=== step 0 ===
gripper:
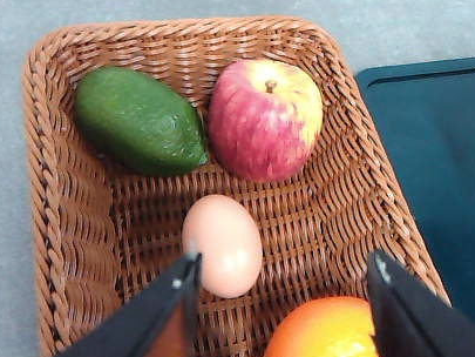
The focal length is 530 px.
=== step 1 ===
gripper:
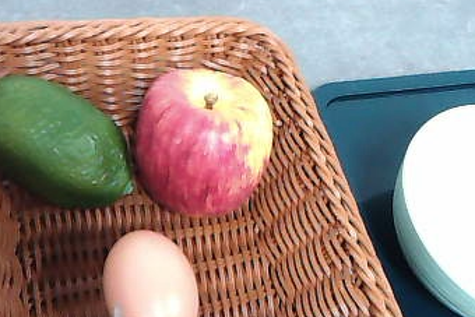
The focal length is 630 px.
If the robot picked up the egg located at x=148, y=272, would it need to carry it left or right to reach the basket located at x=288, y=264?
right
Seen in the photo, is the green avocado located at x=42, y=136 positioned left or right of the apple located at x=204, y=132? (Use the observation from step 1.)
left
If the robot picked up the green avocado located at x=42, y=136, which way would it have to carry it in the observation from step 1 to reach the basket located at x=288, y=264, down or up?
down
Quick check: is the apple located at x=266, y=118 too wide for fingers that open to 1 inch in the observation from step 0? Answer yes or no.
yes
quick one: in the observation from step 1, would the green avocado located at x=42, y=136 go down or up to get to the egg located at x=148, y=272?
down
